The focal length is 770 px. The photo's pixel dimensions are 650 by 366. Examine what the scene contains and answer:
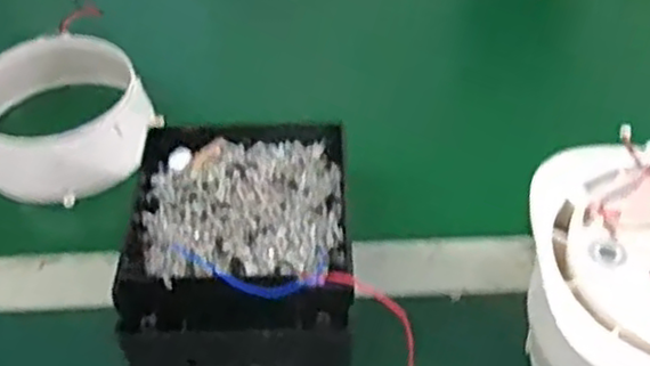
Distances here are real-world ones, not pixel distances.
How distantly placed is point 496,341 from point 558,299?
0.102 meters

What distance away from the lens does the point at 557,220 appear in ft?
1.254

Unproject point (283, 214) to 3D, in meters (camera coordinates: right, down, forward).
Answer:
(-0.023, 0.017, 0.421)

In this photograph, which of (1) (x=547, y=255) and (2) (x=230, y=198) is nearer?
(1) (x=547, y=255)

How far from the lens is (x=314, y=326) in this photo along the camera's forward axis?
39.0 centimetres

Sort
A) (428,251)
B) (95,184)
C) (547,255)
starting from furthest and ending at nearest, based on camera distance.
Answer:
1. (95,184)
2. (428,251)
3. (547,255)

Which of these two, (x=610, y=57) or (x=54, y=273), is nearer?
(x=54, y=273)

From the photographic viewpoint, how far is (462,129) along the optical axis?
3.954 feet

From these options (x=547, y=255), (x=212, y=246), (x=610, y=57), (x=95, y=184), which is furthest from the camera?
(x=610, y=57)

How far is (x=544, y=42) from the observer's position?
114.7 cm

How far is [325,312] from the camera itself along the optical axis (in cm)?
38.7

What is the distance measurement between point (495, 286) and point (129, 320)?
215 millimetres

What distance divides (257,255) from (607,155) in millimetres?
190

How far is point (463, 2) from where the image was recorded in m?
1.135

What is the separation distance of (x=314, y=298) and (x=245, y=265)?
1.67 inches

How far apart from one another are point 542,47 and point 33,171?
2.765ft

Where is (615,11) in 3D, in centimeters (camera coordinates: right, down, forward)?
(42.1, -24.8, 110.9)

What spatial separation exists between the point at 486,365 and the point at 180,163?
0.693 feet

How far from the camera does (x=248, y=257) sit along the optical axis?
0.405 m

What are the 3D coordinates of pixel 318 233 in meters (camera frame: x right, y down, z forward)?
(-0.003, 0.027, 0.419)

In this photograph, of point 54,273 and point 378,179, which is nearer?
point 54,273

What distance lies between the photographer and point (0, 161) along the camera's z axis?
1.700ft

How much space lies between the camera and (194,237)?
0.416 m
